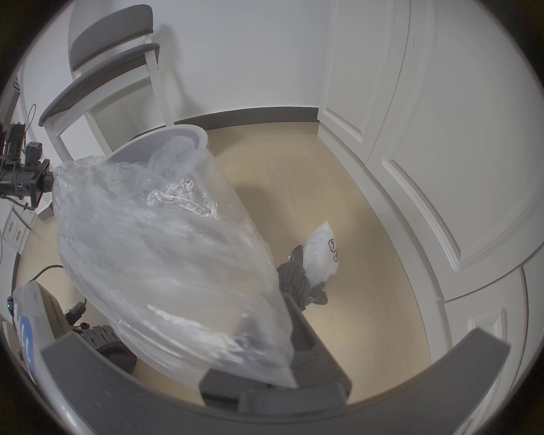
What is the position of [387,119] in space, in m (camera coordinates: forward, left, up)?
(0.251, -0.278, 0.235)

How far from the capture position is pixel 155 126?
0.639 m

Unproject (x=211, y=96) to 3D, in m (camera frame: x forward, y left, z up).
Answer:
(0.598, 0.317, 0.636)

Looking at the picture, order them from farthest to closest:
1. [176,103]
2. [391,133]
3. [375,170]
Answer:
[176,103], [375,170], [391,133]

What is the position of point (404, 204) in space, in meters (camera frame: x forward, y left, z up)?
(0.255, -0.297, 0.028)

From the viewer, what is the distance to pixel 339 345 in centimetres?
20.0

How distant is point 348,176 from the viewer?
0.479m

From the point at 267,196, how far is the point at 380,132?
353 mm

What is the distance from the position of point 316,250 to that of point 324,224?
5.5 centimetres

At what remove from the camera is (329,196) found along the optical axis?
1.364 ft

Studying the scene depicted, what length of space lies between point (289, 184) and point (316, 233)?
23.2 cm

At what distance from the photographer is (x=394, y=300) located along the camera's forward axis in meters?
0.238

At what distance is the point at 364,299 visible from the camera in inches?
9.77

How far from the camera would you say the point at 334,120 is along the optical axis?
0.472m

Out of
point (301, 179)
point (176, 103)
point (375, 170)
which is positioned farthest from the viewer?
point (176, 103)

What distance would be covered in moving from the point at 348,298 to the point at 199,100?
1016mm

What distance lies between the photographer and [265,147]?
58.5 cm

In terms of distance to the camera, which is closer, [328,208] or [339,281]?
[339,281]

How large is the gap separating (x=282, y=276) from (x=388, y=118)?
1.366ft

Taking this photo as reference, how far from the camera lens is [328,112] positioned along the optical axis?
50.2 centimetres

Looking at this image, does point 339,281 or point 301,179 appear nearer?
point 339,281

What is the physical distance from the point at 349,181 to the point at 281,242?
13.27 inches
